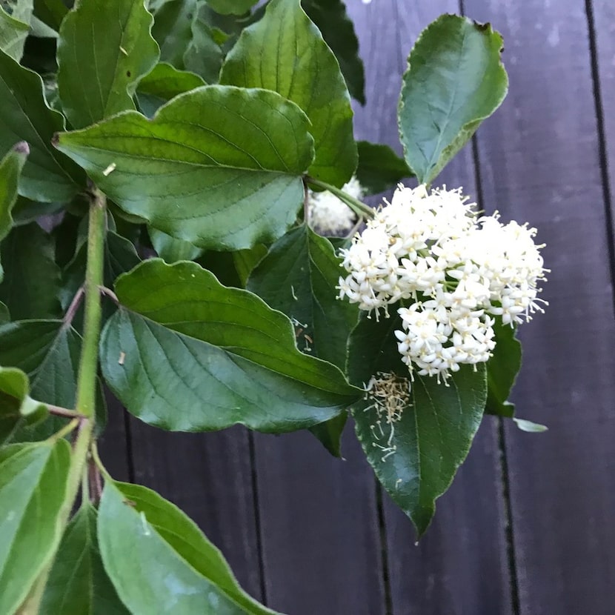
In this image, the depth of the green leaf seen at 204,165 is roughly 10.7 inches.
From the lens, the green stem seen at 92,306 is about 11.0 inches away.
The estimated depth of the white flower cluster seen at 443,276 from the camera is 10.3 inches.
The 3D distance between the green stem seen at 92,306 and pixel 437,450 comes to 4.9 inches.
